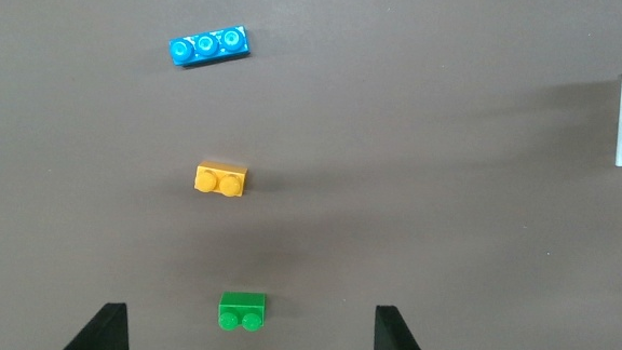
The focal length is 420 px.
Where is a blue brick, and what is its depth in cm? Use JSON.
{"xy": [225, 43], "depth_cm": 50.4}
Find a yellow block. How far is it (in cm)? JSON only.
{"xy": [215, 177], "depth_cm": 54.0}
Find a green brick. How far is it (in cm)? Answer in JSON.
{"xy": [239, 307], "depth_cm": 58.2}
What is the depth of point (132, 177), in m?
0.584
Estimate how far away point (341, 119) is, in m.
0.569
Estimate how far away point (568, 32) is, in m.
0.548
